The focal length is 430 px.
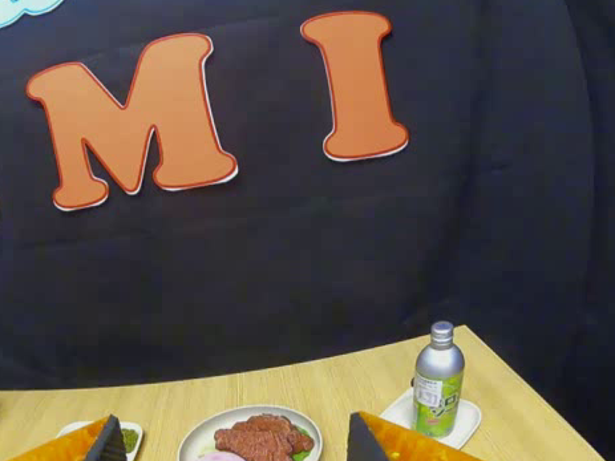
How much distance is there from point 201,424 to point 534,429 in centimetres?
47.8

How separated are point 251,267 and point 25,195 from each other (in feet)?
1.564

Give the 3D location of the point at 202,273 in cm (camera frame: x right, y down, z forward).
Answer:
(-19.6, 9.2, 80.0)

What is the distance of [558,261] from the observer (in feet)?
2.894

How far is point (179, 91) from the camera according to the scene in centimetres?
70.1

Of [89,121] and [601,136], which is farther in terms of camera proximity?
[601,136]

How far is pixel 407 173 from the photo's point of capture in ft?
2.606

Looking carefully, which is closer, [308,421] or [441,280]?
[308,421]

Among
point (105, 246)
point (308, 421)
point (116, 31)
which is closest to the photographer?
point (308, 421)

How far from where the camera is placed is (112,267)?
77.8 centimetres

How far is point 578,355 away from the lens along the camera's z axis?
903mm

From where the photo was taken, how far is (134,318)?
80.9 cm

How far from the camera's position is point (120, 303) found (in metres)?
0.799

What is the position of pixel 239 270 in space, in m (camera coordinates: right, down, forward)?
(-0.126, 0.086, 0.806)

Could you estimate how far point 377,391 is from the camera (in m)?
0.643

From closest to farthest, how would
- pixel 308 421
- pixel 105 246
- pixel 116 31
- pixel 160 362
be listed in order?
1. pixel 308 421
2. pixel 116 31
3. pixel 105 246
4. pixel 160 362

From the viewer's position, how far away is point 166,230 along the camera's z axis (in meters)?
0.770

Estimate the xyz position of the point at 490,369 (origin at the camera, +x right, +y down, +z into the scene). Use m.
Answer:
(0.307, 0.252, 0.634)

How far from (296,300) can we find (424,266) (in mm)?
265

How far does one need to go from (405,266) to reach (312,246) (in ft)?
0.631

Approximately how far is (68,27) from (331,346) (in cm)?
89.4

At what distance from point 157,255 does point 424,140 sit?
0.560 meters

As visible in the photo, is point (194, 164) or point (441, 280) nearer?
point (194, 164)
